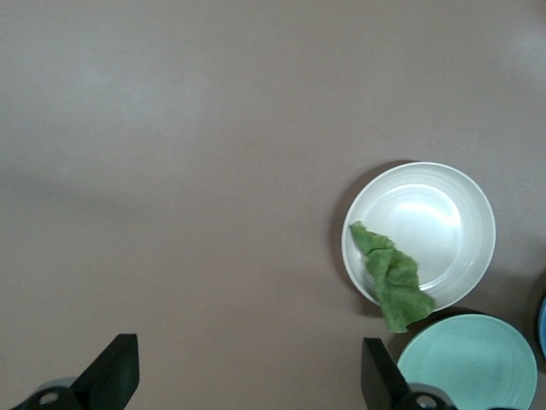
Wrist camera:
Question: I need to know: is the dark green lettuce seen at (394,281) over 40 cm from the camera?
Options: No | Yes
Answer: Yes

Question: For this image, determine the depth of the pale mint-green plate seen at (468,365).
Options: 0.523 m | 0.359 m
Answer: 0.523 m

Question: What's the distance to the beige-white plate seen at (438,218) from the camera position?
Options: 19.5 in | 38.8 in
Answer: 19.5 in

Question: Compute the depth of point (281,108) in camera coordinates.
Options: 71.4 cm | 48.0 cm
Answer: 48.0 cm

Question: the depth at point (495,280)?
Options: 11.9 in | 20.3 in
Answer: 20.3 in

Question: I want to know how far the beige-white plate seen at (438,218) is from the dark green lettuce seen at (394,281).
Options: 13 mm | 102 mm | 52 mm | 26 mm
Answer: 102 mm

